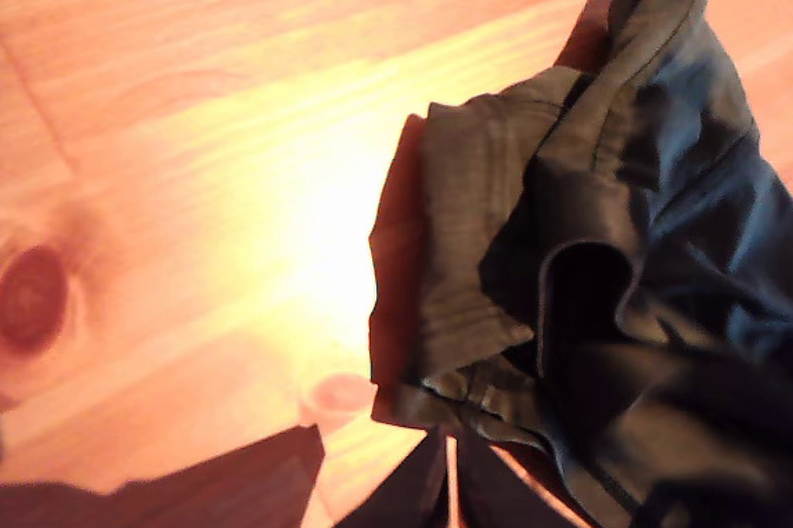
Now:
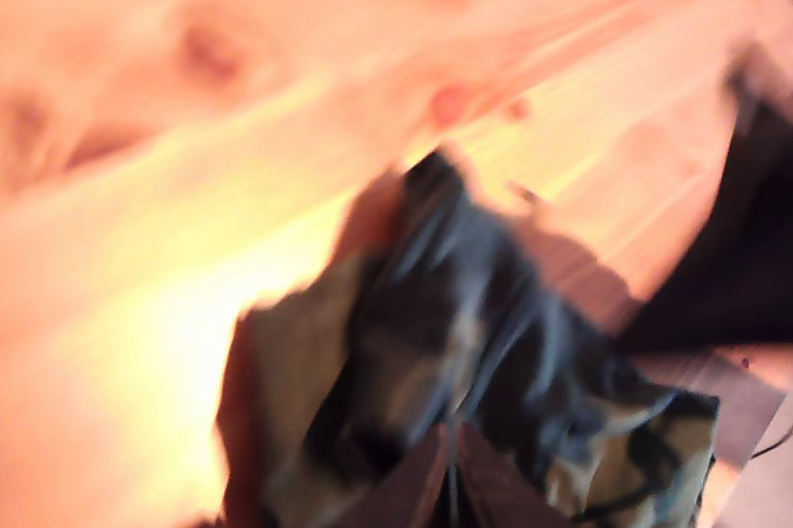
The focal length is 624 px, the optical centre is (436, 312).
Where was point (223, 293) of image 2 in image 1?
[397, 90]
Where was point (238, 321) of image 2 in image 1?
[411, 119]
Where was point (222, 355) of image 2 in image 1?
[388, 161]
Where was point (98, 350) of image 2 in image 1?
[263, 129]
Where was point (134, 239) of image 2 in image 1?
[311, 8]
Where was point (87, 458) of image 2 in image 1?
[242, 242]
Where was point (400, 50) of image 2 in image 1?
out of view
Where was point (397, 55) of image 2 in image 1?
out of view
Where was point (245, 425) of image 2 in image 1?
[403, 242]
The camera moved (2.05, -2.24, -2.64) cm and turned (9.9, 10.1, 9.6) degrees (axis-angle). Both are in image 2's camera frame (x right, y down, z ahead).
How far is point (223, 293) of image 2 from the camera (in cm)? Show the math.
Match in image 1: (397, 90)
Lens distortion: small
Corrected for the turn = (397, 90) rotated by (-9.9, -10.1, -9.6) degrees = (261, 219)
Disparity in y = 219 - 293 = -74 px
Pixels from centre = 219 - 312 = -93 px
Depth = (focal length · move down - pixels from centre · move ahead) / disparity = (624 · (-2.24) - (-93) · (-2.64)) / (-74) = (-1397.76 - 245.52) / (-74) = -1643.28 / (-74) = 22.2 cm
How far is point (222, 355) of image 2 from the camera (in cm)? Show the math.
Match in image 1: (388, 161)
Lens distortion: small
Corrected for the turn = (388, 161) rotated by (-9.9, -10.1, -9.6) degrees = (262, 288)
Disparity in y = 288 - 355 = -67 px
Pixels from centre = 288 - 312 = -24 px
Depth = (focal length · move down - pixels from centre · move ahead) / disparity = (624 · (-2.24) - (-24) · (-2.64)) / (-67) = (-1397.76 - 63.36) / (-67) = -1461.12 / (-67) = 21.8 cm
